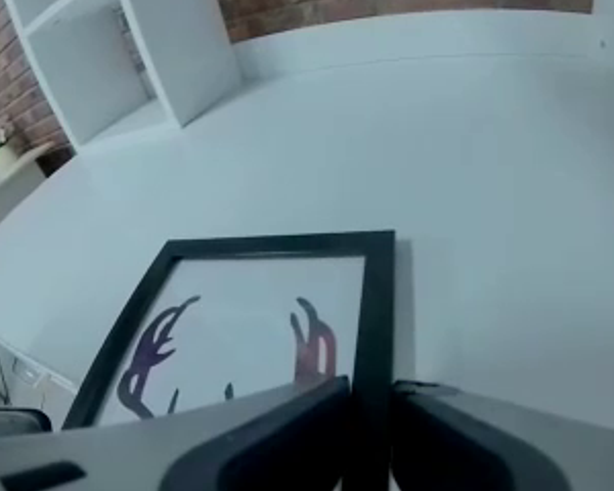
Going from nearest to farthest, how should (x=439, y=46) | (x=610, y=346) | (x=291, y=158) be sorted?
(x=610, y=346)
(x=291, y=158)
(x=439, y=46)

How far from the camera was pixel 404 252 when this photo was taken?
0.17 m

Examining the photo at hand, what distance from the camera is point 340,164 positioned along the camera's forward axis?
0.25m

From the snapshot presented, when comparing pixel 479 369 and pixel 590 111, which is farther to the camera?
pixel 590 111

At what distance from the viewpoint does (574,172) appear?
17.2 centimetres

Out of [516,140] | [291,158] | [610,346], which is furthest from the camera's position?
[291,158]

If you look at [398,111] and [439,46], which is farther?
[439,46]

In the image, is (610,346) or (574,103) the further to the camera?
(574,103)

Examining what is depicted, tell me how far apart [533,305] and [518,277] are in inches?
0.71

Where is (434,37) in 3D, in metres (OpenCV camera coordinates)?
(0.212, -0.367, 0.441)

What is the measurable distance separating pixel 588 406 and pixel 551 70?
48.1 centimetres

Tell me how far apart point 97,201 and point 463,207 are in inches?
15.39

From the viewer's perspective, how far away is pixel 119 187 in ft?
1.17

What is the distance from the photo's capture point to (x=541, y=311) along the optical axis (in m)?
0.12

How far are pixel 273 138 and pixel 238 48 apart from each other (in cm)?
37.3

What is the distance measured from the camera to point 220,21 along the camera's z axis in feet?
1.68

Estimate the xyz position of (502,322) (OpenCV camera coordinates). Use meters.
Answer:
(0.088, 0.037, 0.121)

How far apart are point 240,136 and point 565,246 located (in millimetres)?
348

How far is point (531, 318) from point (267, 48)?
62.8 centimetres

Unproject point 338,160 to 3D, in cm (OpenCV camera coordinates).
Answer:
(2.6, -7.4, 26.1)

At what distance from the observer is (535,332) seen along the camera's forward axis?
0.369ft

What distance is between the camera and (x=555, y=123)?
223 millimetres

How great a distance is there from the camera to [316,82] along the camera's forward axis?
464mm
